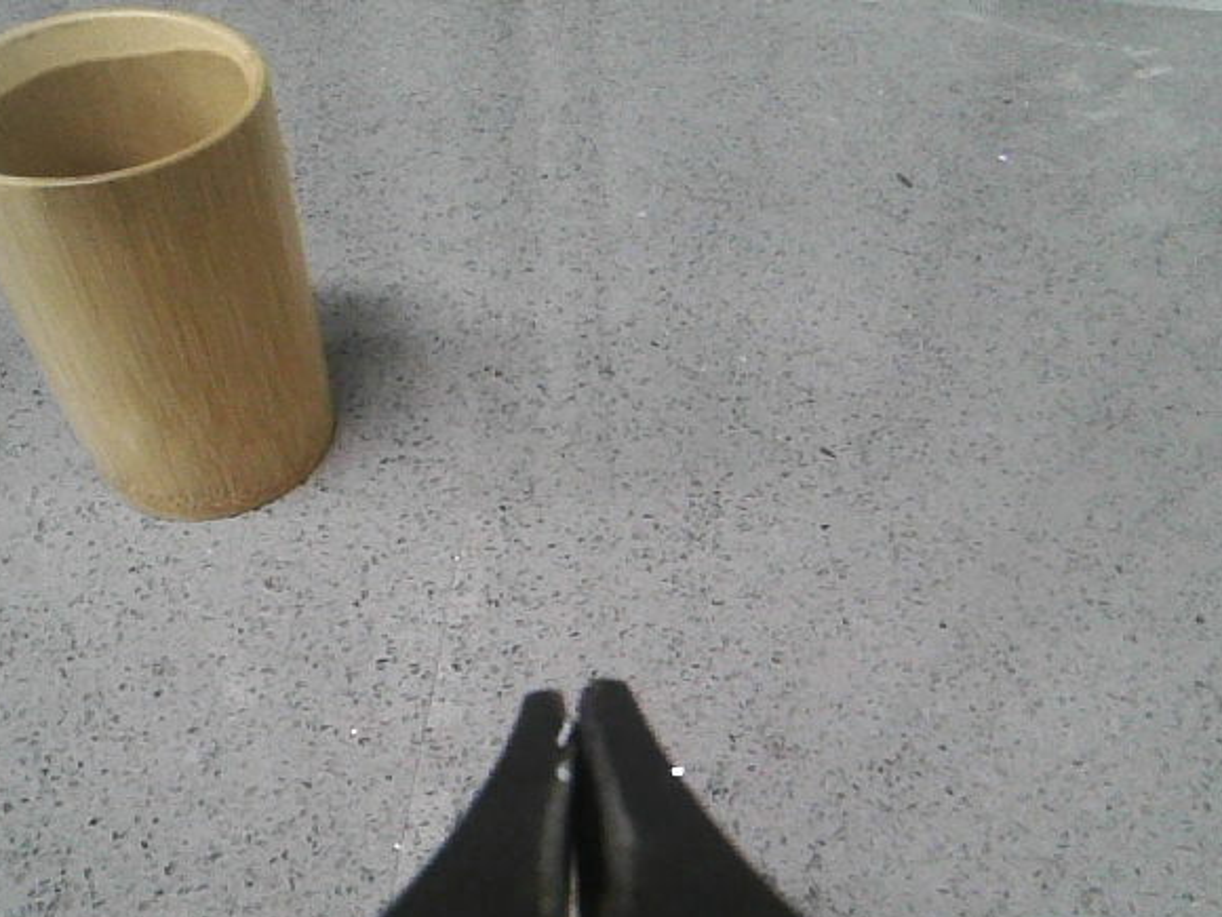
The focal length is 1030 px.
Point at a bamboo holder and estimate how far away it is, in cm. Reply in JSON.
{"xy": [106, 142], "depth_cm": 30.2}
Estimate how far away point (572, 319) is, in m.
0.40
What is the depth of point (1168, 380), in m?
0.40
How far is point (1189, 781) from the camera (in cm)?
29.3
